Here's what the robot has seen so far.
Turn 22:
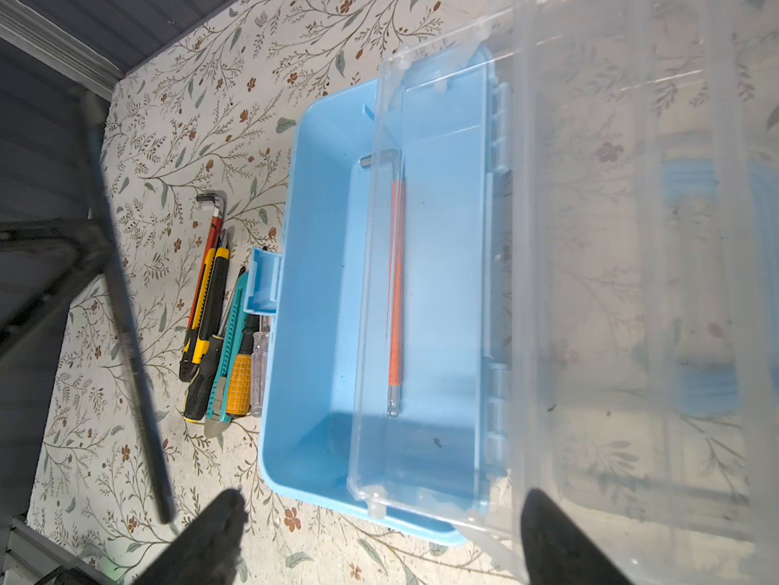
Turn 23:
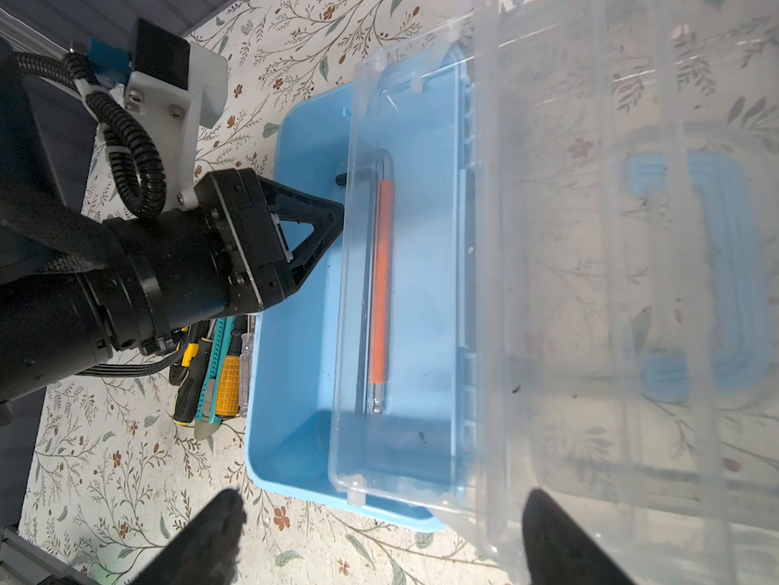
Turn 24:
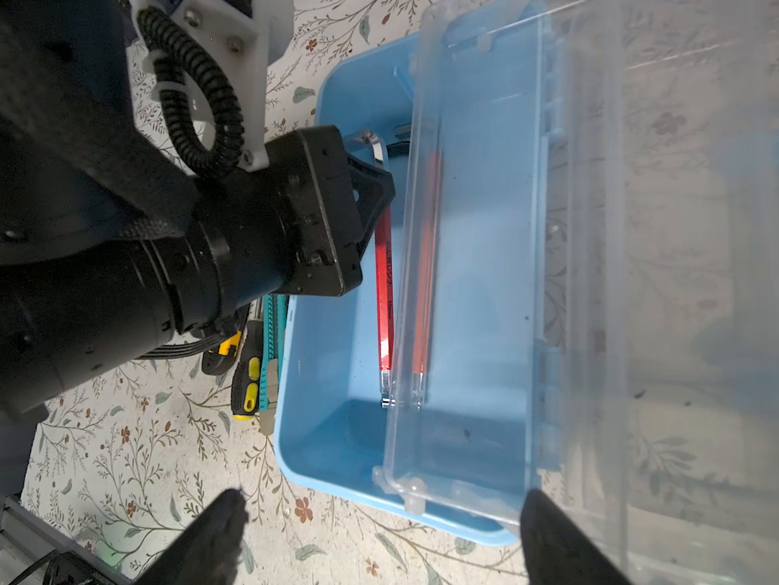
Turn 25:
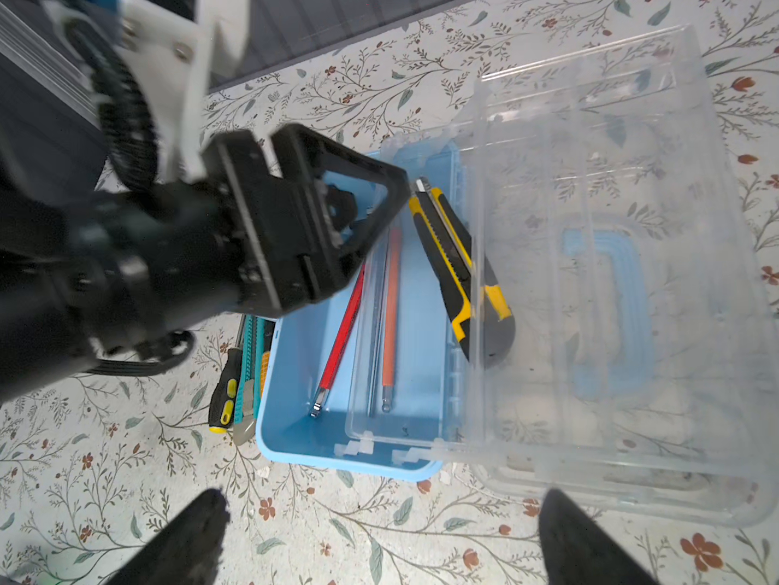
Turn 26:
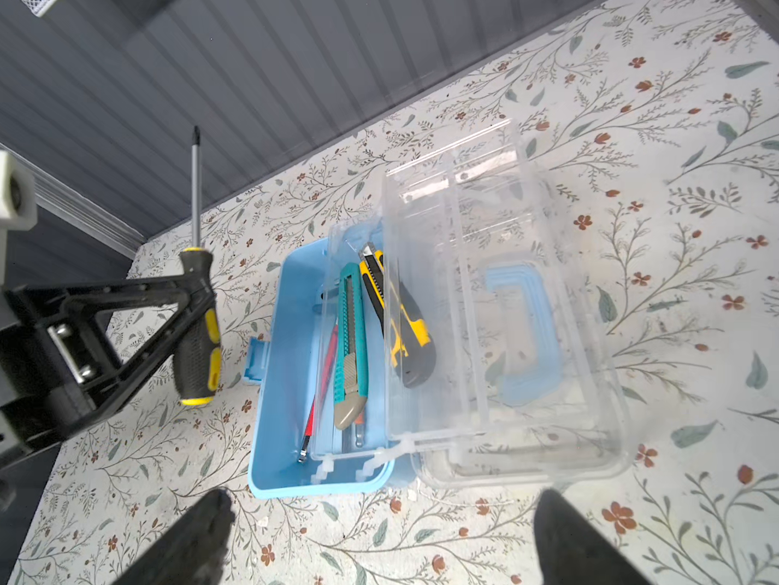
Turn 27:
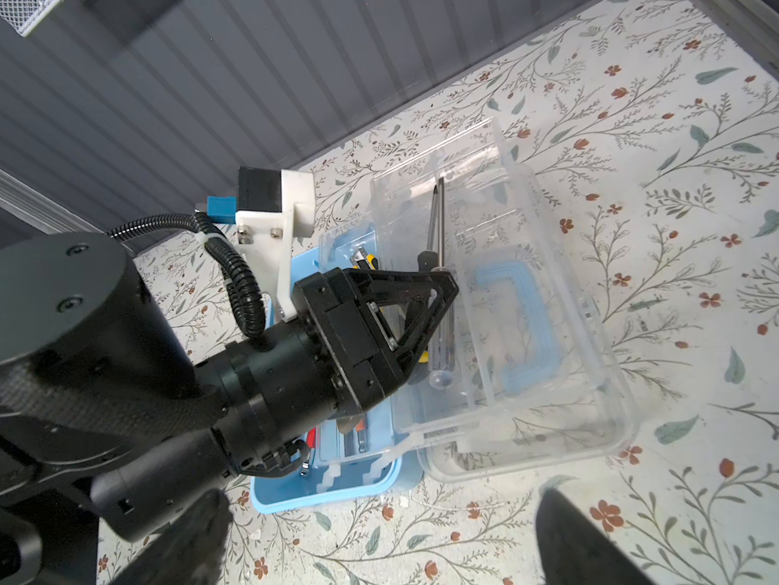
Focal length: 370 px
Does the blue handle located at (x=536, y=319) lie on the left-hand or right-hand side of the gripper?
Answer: Right
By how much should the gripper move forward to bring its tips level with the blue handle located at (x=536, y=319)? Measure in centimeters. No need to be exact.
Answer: Around 25 cm
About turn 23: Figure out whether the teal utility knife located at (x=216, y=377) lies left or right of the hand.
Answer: Left
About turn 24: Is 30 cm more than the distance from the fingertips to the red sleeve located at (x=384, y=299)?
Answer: Yes
